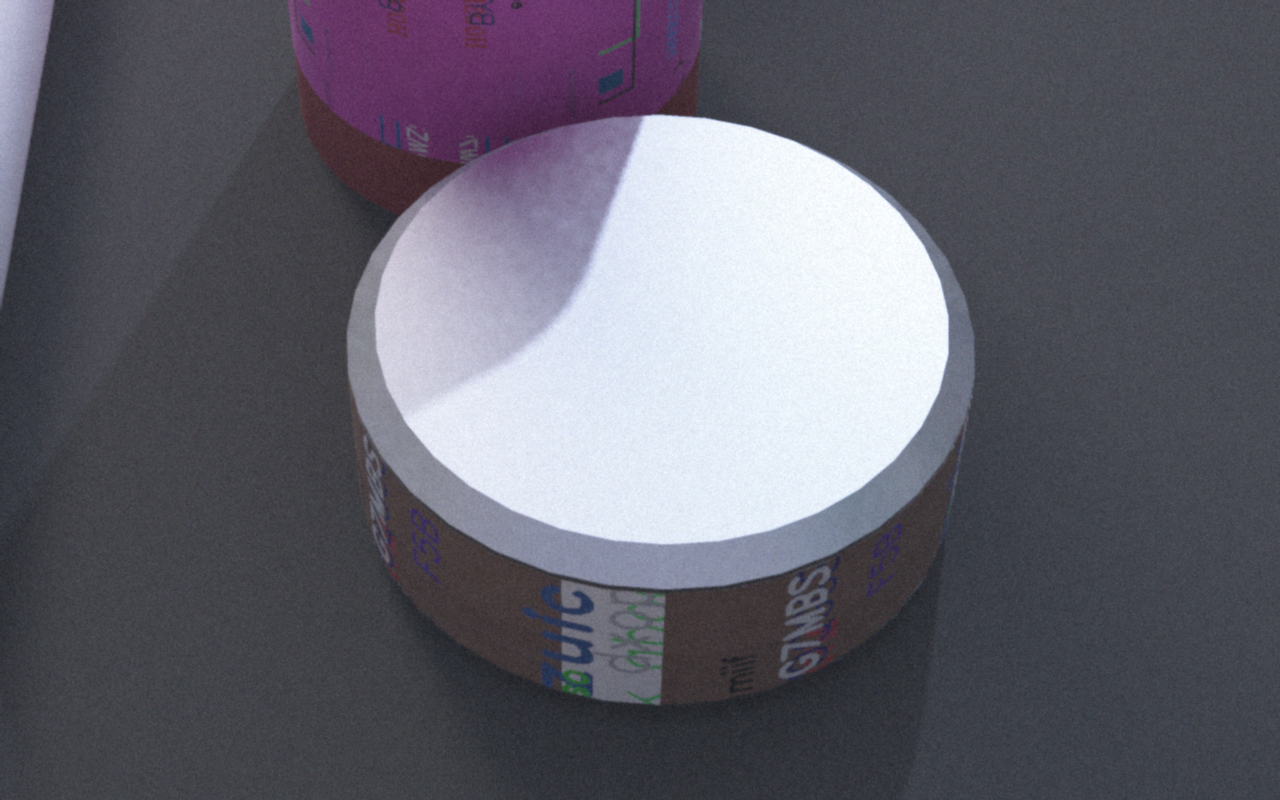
How far into the scene is the can at column 658, row 408, counting from the camera? Use a full sentence. From the lens, the can at column 658, row 408 is about 33 centimetres away.
Using depth, how far is the can at column 658, row 408 from point column 377, row 264? Use a full sentence. The straight-line distance between the can at column 658, row 408 and point column 377, row 264 is 5 centimetres.
what depth is point column 466, row 271 at
Use a full sentence. From the lens, point column 466, row 271 is about 35 centimetres away.
Estimate the camera's range to point column 697, row 198. Use a full sentence. Measured from the camera, point column 697, row 198 is 36 centimetres away.
